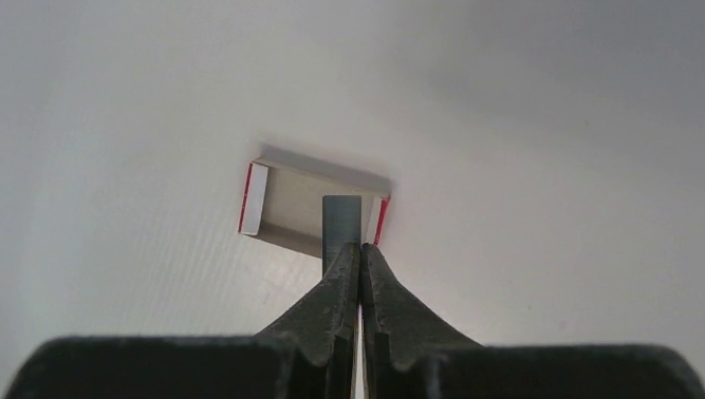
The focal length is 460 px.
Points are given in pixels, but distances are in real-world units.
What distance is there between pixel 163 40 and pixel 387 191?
13.1 centimetres

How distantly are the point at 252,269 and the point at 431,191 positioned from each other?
105 mm

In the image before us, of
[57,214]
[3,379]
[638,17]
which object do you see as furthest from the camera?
[3,379]

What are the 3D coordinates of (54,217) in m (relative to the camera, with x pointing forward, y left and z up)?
(0.265, 0.172, -0.011)

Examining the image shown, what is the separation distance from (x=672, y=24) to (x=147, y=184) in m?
0.25

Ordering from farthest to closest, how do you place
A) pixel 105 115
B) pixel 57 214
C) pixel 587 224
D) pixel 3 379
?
pixel 3 379 > pixel 57 214 > pixel 105 115 > pixel 587 224

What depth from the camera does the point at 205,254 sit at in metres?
0.25

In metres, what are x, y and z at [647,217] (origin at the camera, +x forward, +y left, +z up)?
(0.193, -0.128, -0.008)

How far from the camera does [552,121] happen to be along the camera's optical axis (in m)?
0.19

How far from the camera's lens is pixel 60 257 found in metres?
0.27

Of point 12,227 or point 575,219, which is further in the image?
point 12,227

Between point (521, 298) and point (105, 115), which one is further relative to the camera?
point (105, 115)

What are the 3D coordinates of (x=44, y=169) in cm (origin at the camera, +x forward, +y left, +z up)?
(25.8, 17.3, 1.7)

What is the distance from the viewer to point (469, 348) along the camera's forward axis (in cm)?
3.4

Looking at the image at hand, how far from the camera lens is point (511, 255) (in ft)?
0.69

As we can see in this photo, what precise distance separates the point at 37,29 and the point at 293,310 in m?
0.24

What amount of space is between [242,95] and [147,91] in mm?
52

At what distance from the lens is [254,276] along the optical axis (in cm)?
24.5

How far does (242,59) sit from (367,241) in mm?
105

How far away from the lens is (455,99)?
19.8cm

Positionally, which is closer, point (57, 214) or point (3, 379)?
point (57, 214)

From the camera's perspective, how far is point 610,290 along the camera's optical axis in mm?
204

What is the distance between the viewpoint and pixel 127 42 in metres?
0.23
